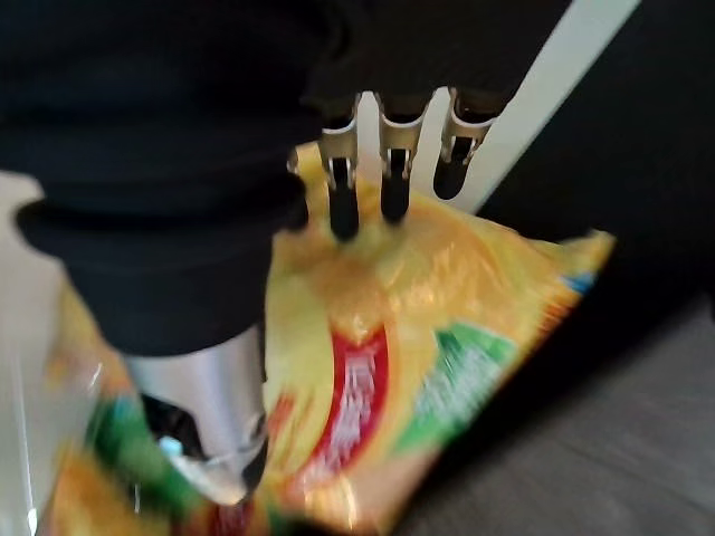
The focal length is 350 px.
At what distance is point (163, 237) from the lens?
49 millimetres

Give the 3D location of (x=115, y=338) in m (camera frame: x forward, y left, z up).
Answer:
(0.061, 0.038, -0.009)

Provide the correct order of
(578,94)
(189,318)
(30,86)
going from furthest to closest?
1. (578,94)
2. (189,318)
3. (30,86)

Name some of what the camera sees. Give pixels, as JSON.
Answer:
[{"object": "yellow chip bag", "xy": [380, 370]}]

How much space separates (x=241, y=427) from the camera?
7.5 cm

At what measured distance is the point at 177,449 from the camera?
7.2 cm

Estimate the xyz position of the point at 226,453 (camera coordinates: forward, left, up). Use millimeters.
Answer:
(75, 24, -36)

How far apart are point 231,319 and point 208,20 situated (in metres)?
0.04

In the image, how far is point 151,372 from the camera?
0.06 m

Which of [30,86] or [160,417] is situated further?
[160,417]

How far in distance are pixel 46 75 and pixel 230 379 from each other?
5.3cm

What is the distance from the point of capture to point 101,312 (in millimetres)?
57

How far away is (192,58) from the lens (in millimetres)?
39

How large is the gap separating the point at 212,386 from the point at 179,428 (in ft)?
0.04

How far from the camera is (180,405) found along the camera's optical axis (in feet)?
0.22

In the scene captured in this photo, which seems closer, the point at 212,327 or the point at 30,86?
the point at 30,86

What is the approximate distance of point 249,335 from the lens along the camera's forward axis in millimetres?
70
